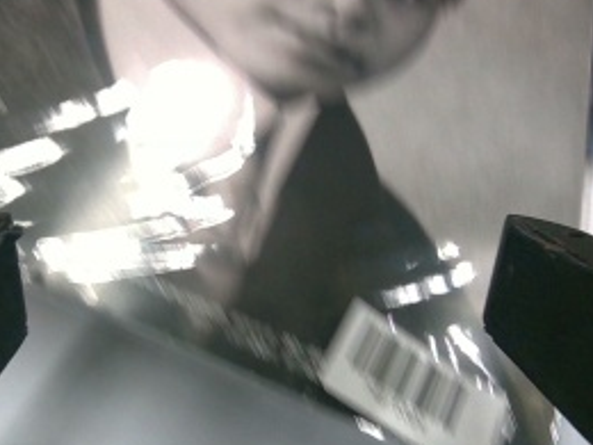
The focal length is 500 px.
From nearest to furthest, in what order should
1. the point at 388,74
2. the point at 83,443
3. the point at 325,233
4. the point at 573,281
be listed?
1. the point at 573,281
2. the point at 83,443
3. the point at 325,233
4. the point at 388,74

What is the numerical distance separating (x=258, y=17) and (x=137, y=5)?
0.113 ft

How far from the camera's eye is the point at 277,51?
0.144 m

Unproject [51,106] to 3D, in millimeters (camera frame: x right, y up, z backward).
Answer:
(-63, 30, -120)

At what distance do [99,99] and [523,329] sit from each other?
4.26 inches

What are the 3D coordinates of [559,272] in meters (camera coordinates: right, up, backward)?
(0.040, -0.008, -0.083)

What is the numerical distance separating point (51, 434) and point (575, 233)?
0.119 m

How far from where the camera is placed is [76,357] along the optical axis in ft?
0.395

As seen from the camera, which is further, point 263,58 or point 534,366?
point 263,58

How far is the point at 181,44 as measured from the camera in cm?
13.4

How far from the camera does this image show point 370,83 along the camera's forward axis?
0.153 metres

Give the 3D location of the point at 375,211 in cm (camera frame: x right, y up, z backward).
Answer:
(2.1, 0.3, -14.3)

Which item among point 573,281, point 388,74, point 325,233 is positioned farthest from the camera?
point 388,74

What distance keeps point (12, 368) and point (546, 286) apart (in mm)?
117

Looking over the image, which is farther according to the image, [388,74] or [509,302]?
[388,74]

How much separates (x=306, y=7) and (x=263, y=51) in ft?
0.068

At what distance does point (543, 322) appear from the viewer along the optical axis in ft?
0.281

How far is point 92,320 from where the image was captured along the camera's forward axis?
12.5 cm

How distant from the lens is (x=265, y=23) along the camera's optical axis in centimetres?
14.4

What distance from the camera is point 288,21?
5.80 inches

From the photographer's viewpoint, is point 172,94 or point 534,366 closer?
point 534,366

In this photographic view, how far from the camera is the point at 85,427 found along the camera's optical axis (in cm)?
11.4

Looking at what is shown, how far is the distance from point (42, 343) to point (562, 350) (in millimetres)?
113
